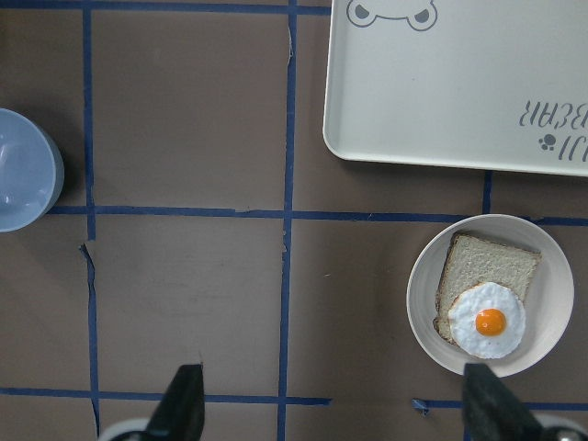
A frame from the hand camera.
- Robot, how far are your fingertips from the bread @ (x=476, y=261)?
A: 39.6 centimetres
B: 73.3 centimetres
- A: 39.6 centimetres
